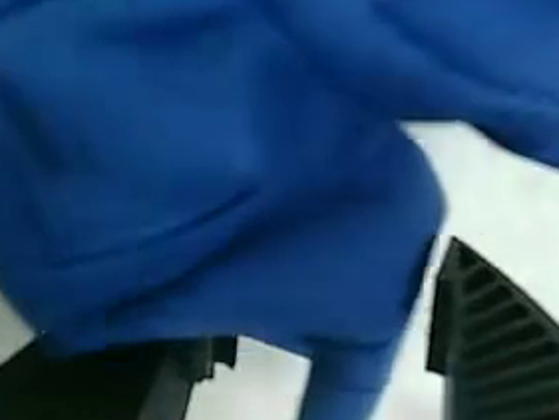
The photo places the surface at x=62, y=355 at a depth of 4.2 in.
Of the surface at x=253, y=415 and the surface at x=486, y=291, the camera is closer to the surface at x=486, y=291.
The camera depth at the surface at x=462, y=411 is 3.8 in.
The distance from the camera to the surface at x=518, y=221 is 5.4 in.
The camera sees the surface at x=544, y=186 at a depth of 5.3 in.
